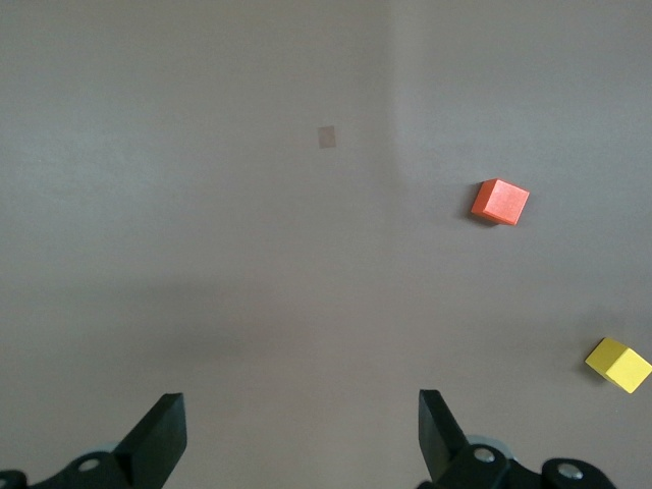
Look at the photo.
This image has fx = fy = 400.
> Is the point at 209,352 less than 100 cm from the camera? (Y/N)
Y
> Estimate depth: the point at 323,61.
It's roughly 55.4 cm from the lens.
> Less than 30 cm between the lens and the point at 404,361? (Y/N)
N
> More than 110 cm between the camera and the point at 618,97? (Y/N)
N
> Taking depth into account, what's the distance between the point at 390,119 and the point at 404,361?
Best guess: 35.8 cm.
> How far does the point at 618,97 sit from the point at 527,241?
I'd say 24.2 cm.
